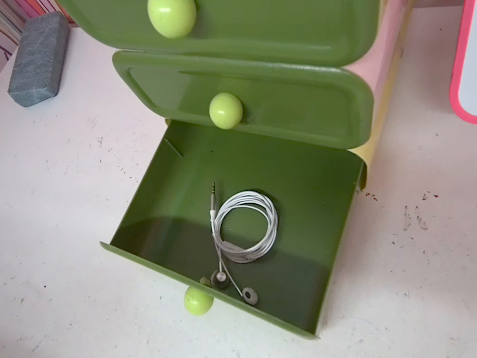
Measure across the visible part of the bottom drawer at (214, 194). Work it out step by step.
Physical size ≈ 19.6 cm
Edges: (149, 166), (336, 248)
Size in pixels = sqrt((336 - 149)^2 + (248 - 166)^2) = 204 px
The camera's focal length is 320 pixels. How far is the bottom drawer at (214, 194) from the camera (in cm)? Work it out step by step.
Distance from the camera = focal length * physical size / size in pixels = 320 * 19.6 / 204 = 30.7 cm
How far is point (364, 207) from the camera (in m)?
0.29
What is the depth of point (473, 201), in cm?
26.8
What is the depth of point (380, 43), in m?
0.17
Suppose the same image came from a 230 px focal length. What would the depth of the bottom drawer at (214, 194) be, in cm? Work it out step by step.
Distance from the camera = focal length * physical size / size in pixels = 230 * 19.6 / 204 = 22.1 cm
